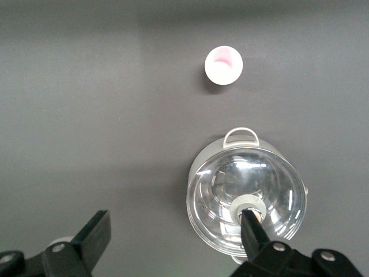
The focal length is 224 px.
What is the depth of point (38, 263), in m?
0.103
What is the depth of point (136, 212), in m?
0.618
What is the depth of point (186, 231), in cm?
61.9
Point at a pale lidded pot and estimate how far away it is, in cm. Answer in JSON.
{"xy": [247, 196], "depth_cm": 42.1}
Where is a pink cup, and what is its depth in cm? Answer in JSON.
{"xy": [223, 64], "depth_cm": 52.4}
